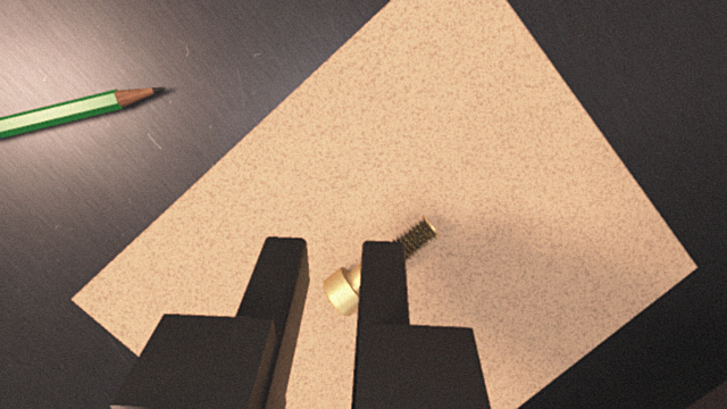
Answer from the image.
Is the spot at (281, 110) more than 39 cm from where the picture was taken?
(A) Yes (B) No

B

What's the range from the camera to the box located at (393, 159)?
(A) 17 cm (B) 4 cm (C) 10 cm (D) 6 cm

A

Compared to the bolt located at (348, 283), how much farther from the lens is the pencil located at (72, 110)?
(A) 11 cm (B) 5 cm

B

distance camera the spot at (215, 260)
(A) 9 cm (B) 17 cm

B

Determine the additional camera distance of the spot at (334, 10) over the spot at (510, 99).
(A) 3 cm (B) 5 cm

B

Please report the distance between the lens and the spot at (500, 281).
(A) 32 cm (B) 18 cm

B

